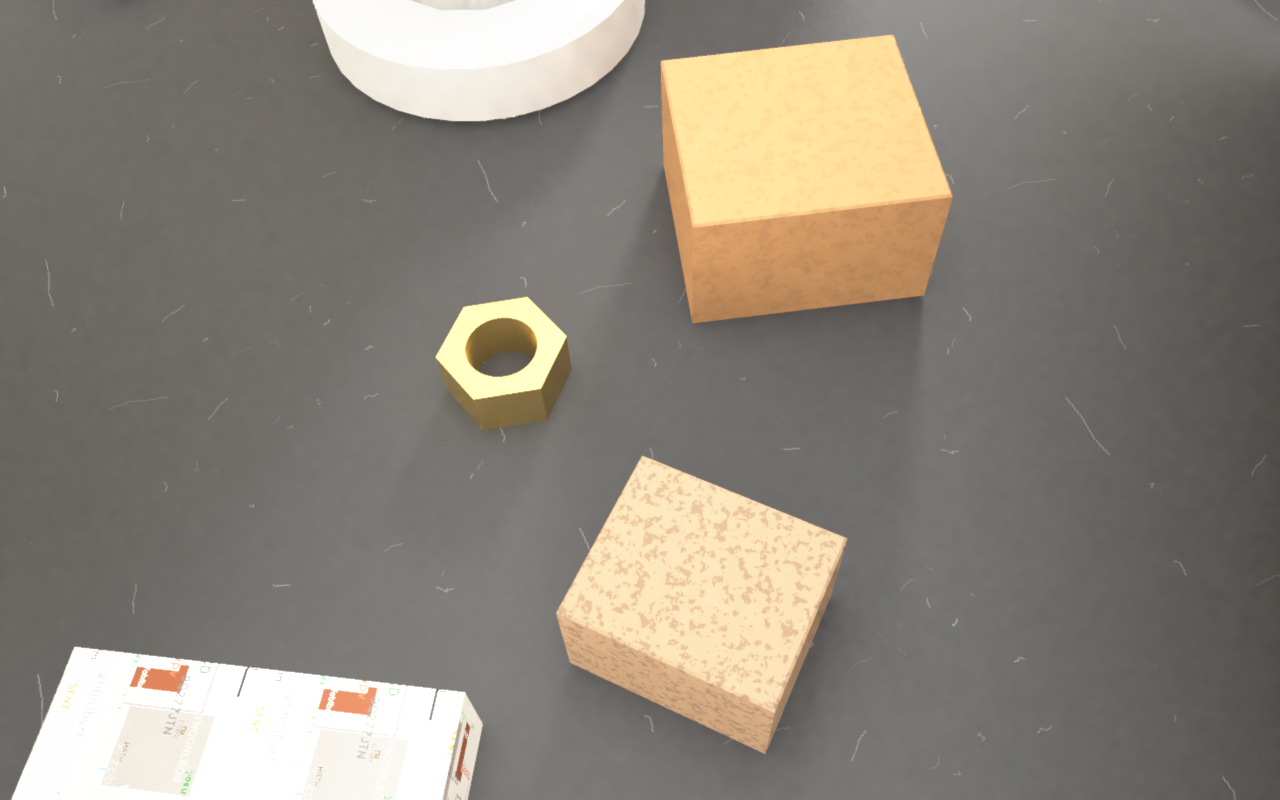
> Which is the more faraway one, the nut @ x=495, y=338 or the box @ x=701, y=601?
nut
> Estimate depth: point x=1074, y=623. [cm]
33.1
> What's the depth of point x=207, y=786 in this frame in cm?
28.4
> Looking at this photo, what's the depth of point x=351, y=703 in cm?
29.4
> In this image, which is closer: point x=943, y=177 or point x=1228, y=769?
point x=1228, y=769
